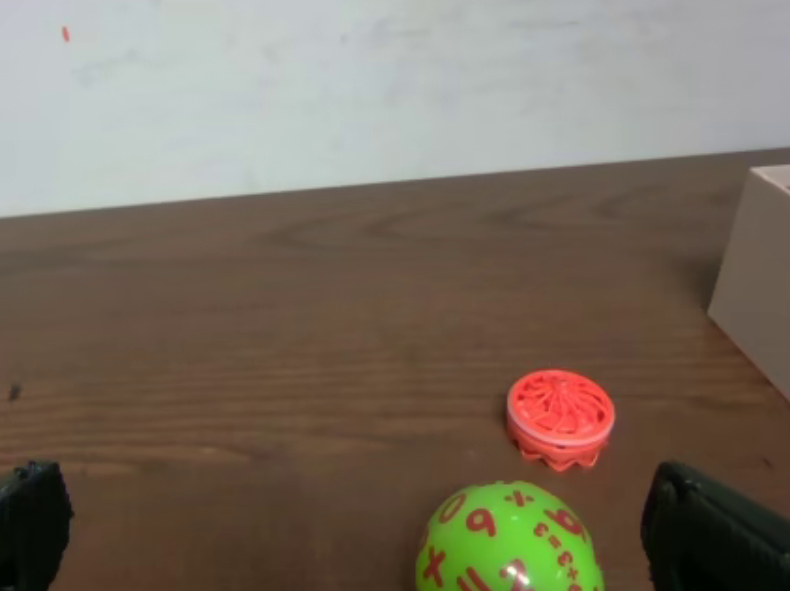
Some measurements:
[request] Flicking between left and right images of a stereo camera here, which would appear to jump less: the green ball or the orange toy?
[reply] the orange toy
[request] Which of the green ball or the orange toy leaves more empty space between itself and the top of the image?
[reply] the green ball
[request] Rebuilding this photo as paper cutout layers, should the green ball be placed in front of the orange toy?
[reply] yes
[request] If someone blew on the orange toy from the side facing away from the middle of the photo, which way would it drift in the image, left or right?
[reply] left
